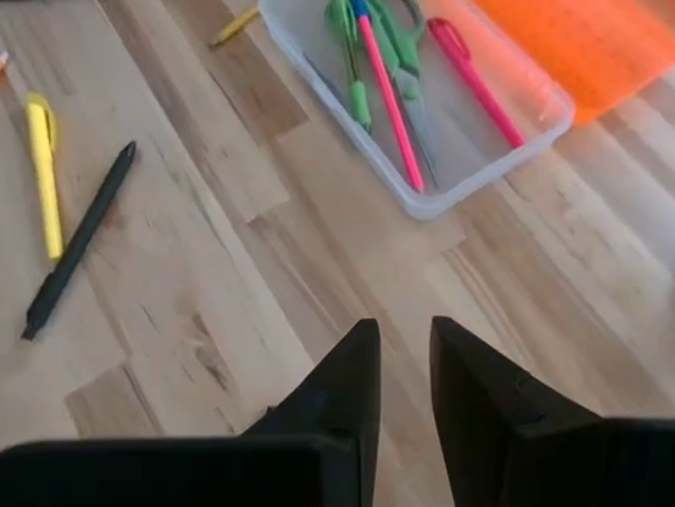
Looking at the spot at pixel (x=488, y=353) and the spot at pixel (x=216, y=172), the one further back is the spot at pixel (x=216, y=172).
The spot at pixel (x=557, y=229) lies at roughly 303mm from the camera.
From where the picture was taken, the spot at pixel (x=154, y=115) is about 347mm away.
